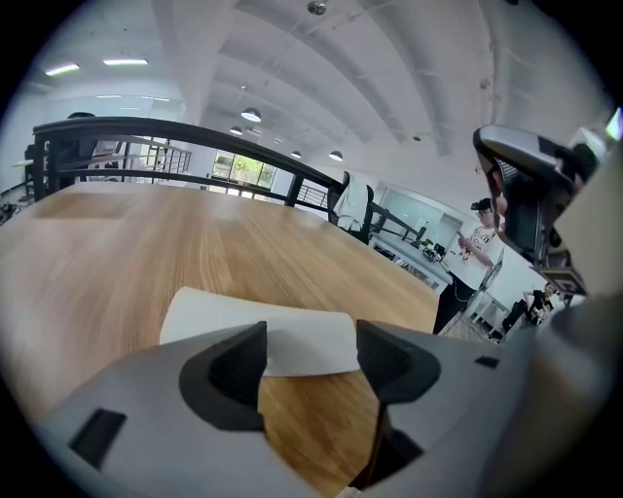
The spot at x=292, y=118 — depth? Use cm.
about 439.5 cm
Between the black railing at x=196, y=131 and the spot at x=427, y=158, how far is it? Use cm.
about 551.6 cm
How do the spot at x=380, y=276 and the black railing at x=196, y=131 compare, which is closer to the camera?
the spot at x=380, y=276
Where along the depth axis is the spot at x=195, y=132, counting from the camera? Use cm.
about 44.1 cm
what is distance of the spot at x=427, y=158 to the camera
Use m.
about 3.389 m
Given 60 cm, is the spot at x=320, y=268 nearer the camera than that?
yes
